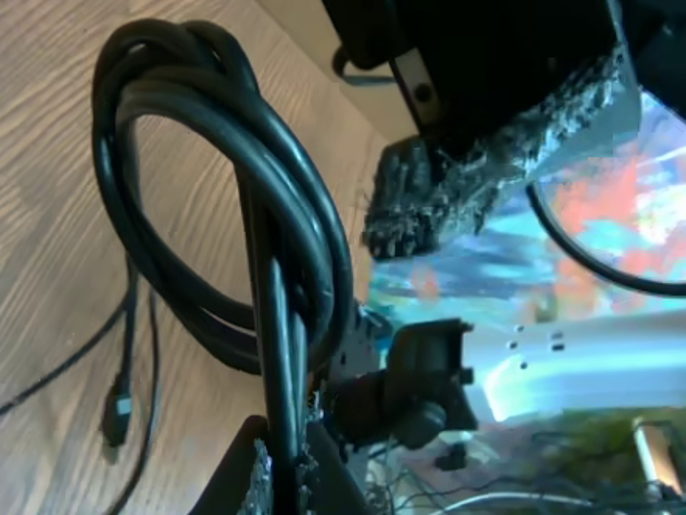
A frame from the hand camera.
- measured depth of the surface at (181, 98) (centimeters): 7.7
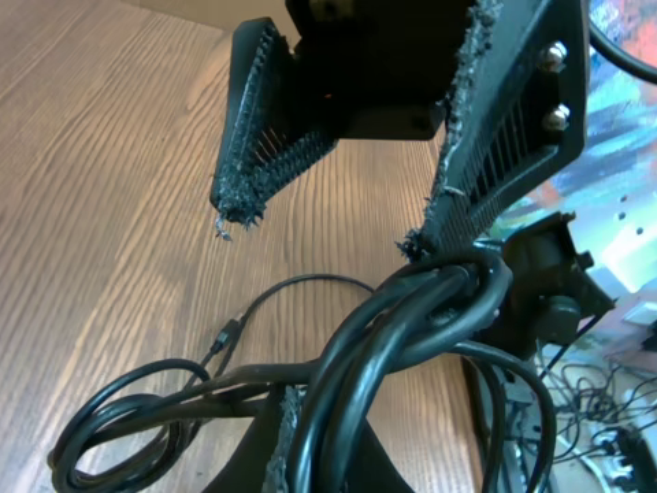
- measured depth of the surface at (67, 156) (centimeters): 50.1
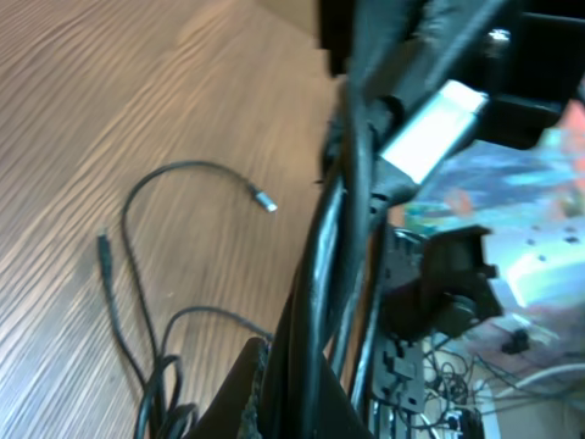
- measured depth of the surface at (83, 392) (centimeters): 30.9
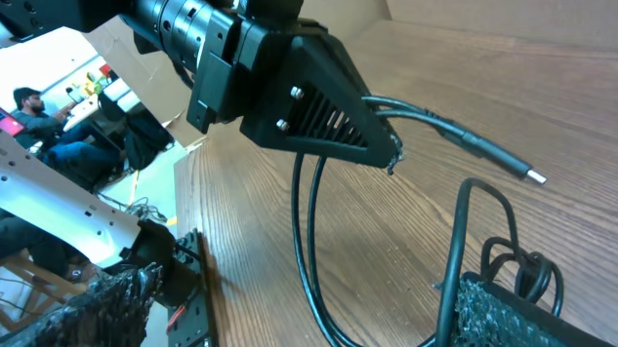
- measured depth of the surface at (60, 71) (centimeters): 308.5
